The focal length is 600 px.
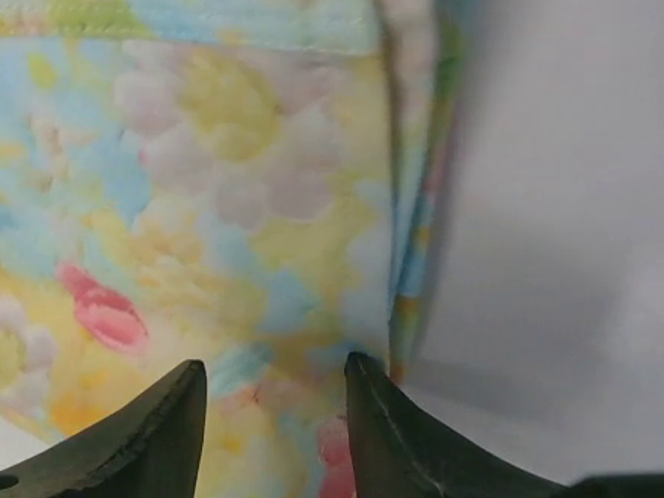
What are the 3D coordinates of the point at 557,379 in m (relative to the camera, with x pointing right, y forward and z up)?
(0.049, 0.129, -0.028)

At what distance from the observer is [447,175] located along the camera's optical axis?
123mm

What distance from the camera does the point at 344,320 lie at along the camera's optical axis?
14.6 cm

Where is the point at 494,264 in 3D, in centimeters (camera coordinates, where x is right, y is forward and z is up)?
(3.3, 12.4, -0.3)

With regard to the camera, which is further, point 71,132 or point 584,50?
point 71,132

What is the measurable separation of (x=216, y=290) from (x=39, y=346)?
9.0 cm

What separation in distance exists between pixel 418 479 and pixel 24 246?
15.6cm

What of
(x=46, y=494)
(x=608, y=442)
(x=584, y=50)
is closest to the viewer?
(x=46, y=494)

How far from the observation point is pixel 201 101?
0.439ft

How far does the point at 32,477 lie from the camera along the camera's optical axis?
72 mm

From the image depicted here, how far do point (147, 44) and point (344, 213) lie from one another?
58mm

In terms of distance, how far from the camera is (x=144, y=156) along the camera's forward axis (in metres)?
0.146

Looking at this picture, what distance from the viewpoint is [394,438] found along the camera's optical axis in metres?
0.090

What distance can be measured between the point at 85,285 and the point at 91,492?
0.124 meters

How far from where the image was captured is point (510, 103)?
0.365 ft

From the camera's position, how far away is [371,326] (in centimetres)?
14.3

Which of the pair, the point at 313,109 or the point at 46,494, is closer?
the point at 46,494

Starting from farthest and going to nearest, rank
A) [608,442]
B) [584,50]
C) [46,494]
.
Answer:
[608,442]
[584,50]
[46,494]

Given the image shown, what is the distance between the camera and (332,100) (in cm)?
12.3

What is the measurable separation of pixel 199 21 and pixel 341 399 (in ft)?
0.317

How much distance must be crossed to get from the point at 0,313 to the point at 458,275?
6.55 inches

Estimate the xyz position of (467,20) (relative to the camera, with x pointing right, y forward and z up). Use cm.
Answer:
(2.4, 11.1, 4.1)
